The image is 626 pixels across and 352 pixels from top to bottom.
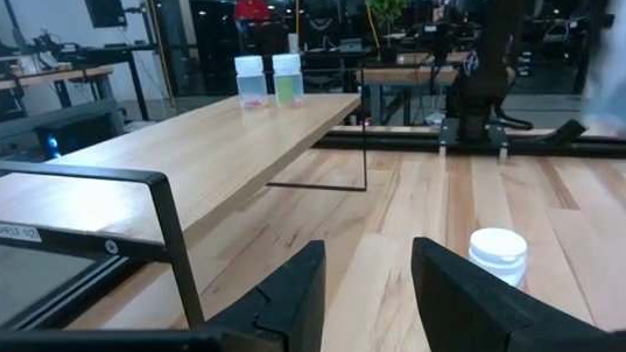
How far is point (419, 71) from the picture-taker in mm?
1836

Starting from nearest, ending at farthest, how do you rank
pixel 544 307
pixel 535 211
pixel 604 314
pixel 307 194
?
pixel 544 307 → pixel 604 314 → pixel 535 211 → pixel 307 194

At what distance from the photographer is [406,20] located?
93.36 inches

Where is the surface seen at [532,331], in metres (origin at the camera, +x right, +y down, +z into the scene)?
(0.033, 0.024, 0.054)

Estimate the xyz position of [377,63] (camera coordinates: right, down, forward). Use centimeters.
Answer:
(33.6, -58.6, 197.7)

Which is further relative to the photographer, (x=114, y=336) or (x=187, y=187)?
(x=187, y=187)

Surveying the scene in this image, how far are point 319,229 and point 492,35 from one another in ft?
1.326

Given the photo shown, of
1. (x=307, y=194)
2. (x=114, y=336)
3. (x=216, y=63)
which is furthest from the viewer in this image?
(x=216, y=63)

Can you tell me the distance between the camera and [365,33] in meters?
2.619

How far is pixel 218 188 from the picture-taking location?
9.42 inches

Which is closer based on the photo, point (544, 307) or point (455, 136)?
point (544, 307)

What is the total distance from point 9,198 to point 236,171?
0.457 feet

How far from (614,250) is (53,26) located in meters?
4.309

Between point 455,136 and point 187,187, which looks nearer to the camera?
point 187,187

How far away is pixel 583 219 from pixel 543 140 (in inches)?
10.91

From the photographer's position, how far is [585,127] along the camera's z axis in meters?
0.653

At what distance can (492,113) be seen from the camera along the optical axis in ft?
2.393

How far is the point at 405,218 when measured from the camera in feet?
1.628

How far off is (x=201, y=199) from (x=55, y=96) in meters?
3.229

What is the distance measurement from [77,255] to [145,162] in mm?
106

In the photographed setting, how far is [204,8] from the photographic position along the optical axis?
348.5 centimetres

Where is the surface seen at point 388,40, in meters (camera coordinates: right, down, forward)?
(0.458, -0.817, 2.281)

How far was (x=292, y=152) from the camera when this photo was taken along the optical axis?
0.310 metres
